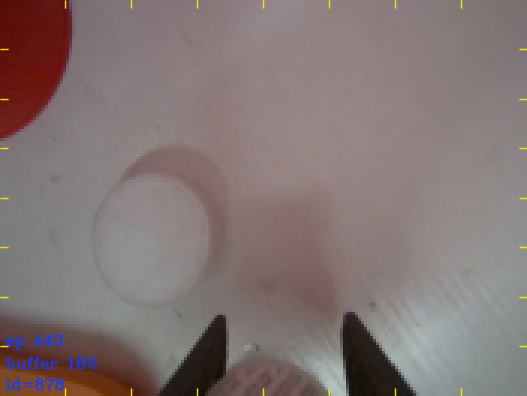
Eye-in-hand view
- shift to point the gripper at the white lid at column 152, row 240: 6 cm to the left and 2 cm up
